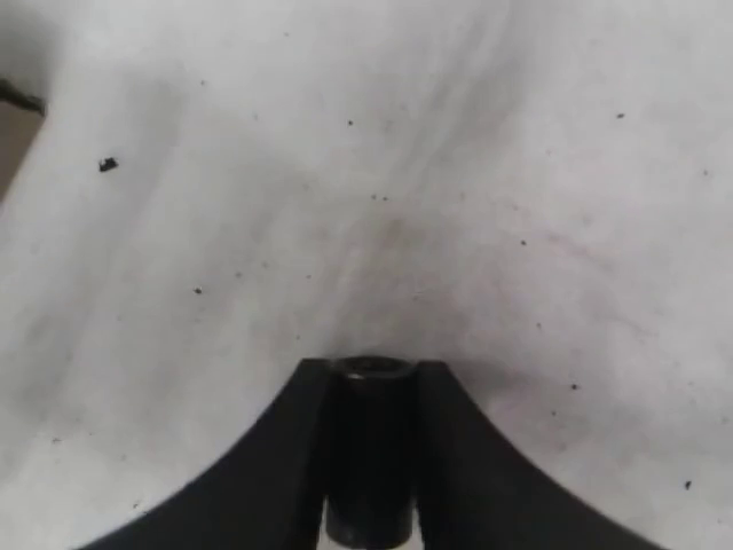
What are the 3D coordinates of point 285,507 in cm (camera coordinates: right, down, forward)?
(-1.0, 3.0, 6.7)

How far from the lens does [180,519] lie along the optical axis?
0.063 metres

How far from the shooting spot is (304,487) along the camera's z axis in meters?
0.078

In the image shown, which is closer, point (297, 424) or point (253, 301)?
point (297, 424)

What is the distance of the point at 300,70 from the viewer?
4.86 inches

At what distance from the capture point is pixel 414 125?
123 millimetres

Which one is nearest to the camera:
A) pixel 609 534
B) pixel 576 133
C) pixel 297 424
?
pixel 609 534

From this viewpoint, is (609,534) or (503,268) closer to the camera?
(609,534)

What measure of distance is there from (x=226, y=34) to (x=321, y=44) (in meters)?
0.021

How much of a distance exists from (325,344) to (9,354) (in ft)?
0.231

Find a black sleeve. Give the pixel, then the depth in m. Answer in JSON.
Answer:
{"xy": [368, 460], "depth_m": 0.098}

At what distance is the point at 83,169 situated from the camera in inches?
4.93

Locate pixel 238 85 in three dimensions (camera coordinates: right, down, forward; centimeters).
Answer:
(-2.8, -3.6, 12.4)

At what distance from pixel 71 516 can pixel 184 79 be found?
0.100 metres

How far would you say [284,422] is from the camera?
0.089 m

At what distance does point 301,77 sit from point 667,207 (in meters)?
0.084

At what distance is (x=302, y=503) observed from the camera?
3.04 inches

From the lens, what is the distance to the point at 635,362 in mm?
124
